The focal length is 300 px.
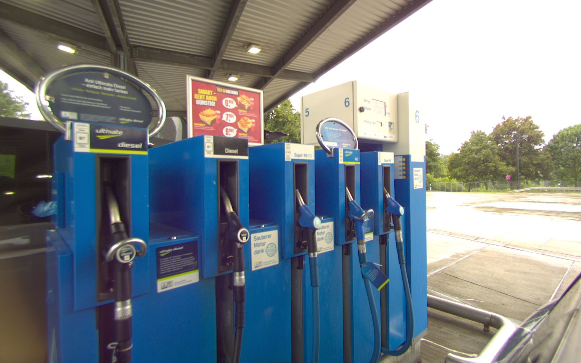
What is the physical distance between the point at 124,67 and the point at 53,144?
1.35 m

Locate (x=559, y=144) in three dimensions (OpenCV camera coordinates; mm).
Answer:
(45483, -5383, 50081)

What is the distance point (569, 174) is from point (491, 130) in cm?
1809

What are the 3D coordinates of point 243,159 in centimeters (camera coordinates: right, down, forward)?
(-17, -7, 121)

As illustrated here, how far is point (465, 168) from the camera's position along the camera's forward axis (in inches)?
2038

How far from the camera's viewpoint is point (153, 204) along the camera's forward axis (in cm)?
229

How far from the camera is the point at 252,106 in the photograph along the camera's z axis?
1.56 metres

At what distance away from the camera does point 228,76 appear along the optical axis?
1326 millimetres

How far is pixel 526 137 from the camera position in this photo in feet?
180

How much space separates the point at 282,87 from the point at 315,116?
69 centimetres

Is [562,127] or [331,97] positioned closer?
[331,97]

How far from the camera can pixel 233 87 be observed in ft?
4.61

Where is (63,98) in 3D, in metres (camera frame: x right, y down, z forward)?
(-9.80, -3.35, 13.18)

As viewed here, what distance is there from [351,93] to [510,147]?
6274cm

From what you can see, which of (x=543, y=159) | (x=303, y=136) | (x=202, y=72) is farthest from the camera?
(x=543, y=159)

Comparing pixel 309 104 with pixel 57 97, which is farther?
pixel 57 97

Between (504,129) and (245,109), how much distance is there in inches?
2383

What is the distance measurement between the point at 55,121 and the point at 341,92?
6.57 feet

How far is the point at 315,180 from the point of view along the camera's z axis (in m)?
1.77

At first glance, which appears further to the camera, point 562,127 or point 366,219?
point 562,127

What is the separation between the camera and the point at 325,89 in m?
2.03

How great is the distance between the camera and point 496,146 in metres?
48.6

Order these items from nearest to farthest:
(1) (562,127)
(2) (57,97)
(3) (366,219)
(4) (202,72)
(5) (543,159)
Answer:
(4) (202,72), (3) (366,219), (2) (57,97), (5) (543,159), (1) (562,127)
